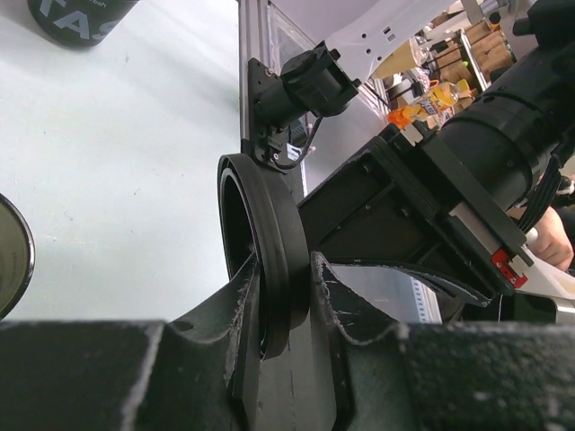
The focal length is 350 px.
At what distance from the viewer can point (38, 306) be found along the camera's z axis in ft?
0.829

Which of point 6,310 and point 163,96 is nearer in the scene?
point 6,310

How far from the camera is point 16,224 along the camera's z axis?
18.3cm

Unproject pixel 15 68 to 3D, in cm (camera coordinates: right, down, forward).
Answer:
(-23.5, -12.8, 29.7)

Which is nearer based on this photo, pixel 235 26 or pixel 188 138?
pixel 188 138

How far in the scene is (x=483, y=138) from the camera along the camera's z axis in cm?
17.9

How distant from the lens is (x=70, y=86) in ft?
1.076

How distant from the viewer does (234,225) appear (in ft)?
0.593

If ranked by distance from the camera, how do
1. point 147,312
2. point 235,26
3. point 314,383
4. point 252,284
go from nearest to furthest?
point 252,284 < point 147,312 < point 314,383 < point 235,26

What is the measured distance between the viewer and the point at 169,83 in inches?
16.73

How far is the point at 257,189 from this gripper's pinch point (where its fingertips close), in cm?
3.9

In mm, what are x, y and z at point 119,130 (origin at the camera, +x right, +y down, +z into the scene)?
(-173, -88, 351)

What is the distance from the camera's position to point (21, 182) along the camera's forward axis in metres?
0.271

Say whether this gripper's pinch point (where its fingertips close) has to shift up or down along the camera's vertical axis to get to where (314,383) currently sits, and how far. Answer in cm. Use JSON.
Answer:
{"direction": "down", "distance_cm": 18.6}

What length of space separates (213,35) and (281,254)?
0.509 meters

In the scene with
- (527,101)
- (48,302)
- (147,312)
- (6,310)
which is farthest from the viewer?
(147,312)

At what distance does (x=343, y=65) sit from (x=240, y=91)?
16.9cm

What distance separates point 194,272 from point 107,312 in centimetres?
9.4

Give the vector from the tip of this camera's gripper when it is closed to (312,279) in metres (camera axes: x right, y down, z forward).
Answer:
(0.009, 0.002, -0.035)

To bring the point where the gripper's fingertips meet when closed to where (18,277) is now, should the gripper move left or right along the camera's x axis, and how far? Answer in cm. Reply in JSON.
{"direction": "left", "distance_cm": 13.3}

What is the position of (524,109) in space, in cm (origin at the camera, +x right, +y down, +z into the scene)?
(12.0, -5.6, 17.9)

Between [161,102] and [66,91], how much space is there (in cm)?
10.2

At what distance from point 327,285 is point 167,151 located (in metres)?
0.334

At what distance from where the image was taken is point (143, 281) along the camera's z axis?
0.318 meters

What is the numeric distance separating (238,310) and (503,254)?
137 mm

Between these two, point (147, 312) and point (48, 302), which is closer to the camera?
point (48, 302)

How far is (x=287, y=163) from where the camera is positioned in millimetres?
538
